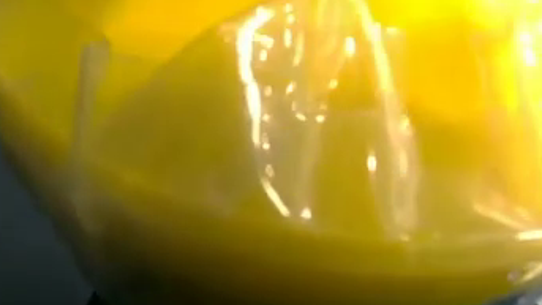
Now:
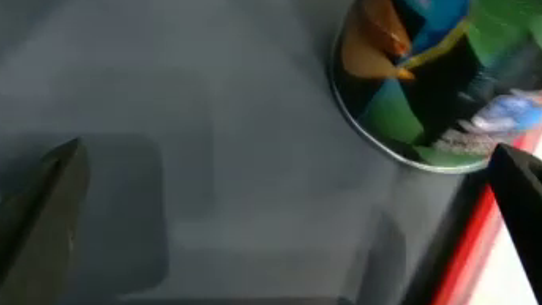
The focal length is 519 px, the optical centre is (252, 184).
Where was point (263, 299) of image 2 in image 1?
out of view
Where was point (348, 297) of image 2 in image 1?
out of view
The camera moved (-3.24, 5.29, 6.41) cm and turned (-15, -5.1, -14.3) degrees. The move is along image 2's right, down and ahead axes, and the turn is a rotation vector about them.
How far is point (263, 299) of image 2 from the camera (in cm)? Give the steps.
Match in image 1: out of view, so can't triangulate
Estimated depth ≈ 14.9 cm
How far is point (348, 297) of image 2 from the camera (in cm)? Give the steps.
Match in image 1: out of view, so can't triangulate
Estimated depth ≈ 15.2 cm
